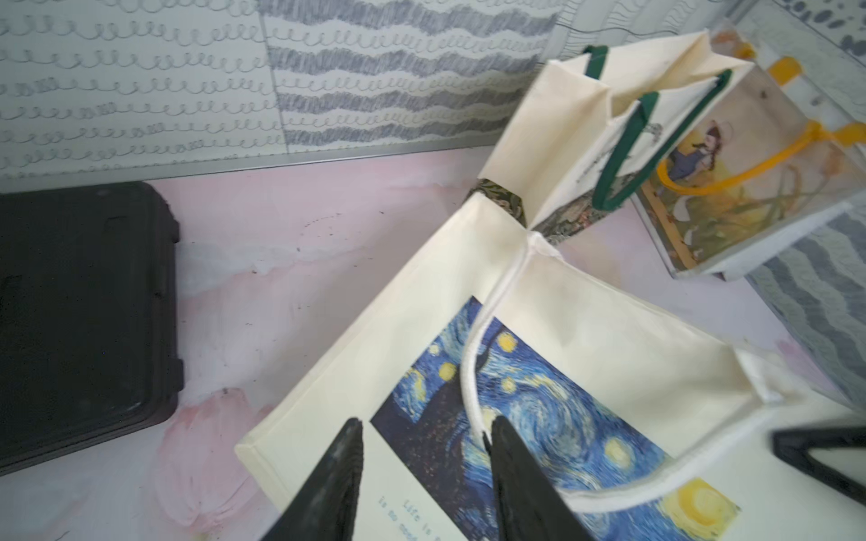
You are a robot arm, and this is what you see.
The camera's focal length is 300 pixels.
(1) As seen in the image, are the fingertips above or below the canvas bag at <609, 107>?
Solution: below
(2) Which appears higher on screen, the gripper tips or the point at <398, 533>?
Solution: the gripper tips
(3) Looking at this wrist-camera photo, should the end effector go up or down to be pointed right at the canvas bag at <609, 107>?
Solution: up
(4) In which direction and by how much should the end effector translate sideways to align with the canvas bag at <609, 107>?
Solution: 15 cm right
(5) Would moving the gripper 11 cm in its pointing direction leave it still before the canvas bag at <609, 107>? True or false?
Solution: true
